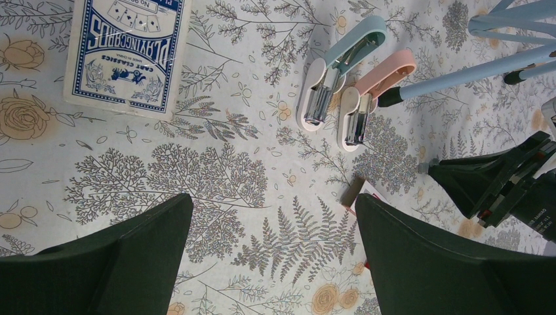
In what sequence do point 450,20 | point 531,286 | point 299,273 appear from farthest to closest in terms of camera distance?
point 450,20
point 299,273
point 531,286

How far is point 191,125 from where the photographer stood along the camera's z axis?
227mm

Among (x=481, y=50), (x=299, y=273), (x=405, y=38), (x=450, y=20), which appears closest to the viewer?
(x=299, y=273)

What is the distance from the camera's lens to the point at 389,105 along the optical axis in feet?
1.021

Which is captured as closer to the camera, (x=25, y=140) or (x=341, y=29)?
(x=25, y=140)

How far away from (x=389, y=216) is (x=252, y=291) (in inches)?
8.54

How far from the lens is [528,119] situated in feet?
1.664

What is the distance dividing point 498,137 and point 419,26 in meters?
0.270

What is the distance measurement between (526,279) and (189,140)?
0.217 metres

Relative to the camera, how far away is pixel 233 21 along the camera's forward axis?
0.229 meters

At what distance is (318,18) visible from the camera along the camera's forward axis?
0.873 feet

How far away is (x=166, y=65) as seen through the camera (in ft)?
0.636

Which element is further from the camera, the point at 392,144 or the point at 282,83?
the point at 392,144

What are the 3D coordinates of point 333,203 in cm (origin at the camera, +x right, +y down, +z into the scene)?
(6.0, 4.7, 31.3)

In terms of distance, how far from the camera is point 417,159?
37.2 cm

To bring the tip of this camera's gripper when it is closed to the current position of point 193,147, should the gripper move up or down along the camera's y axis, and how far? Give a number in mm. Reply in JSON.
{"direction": "up", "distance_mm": 29}

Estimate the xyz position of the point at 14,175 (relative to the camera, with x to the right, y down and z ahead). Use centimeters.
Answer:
(-17.0, 1.0, 17.9)

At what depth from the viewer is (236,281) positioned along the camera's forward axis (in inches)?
10.64

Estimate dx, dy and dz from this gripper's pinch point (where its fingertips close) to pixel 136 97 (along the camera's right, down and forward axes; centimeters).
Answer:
(-9.4, -6.1, 3.9)

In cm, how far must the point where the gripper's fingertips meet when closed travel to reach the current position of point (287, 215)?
14.2

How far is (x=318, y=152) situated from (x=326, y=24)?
4.93 inches

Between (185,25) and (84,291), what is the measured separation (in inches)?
7.14

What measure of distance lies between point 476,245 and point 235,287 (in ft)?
0.776

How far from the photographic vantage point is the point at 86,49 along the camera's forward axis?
17.1 cm

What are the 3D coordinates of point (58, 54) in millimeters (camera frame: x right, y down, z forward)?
(-143, -68, 179)

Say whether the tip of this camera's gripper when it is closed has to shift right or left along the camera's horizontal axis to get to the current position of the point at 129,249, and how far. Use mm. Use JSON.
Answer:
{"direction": "left", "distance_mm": 43}

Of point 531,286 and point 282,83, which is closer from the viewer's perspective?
point 531,286
